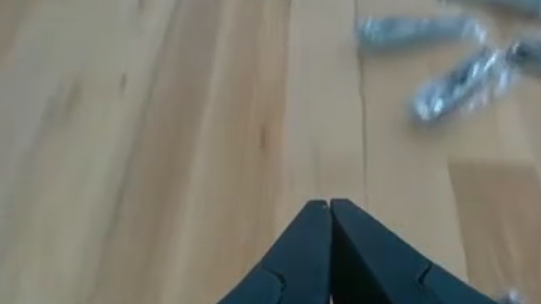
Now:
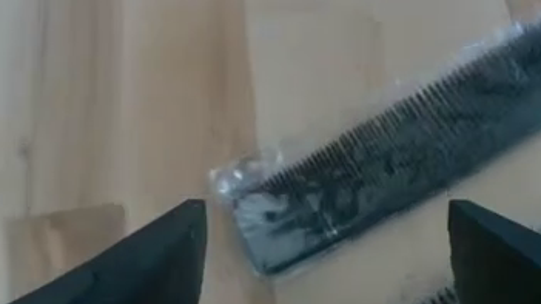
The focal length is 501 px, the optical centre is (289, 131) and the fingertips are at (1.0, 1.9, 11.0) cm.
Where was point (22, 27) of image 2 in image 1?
[100, 209]
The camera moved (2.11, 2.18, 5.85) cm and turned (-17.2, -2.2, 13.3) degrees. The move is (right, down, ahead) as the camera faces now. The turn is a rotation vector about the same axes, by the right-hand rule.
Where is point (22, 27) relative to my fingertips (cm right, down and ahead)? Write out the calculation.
Match in image 1: (100, 209)
Lens distortion: small
Without the rotation = (100, 209) rotated by (17.2, 2.2, -13.3) degrees = (129, 97)
Disparity in x = 129 - 22 = 107 px
Pixels from centre = 129 - 289 = -160 px
Depth = (focal length × move right - pixels from centre × move ahead) / disparity = (501 × 2.11 - (-160) × 5.85) / 107 = (1057.11 - (-936)) / 107 = 1993.11 / 107 = 18.6 cm
Right of the camera = (x - centre x) × depth / focal length = (22 - 289) × 18.6 / 501 = -9.9 cm
Down from the camera = (y - centre y) × depth / focal length = (27 - 131) × 18.6 / 501 = -3.9 cm
Offset = (right, down, depth) - fingertips = (-9.9, -3.9, 18.6) - (1.0, 1.9, 11.0) = (-10.9, -5.8, 7.6) cm
Between the fingers? no
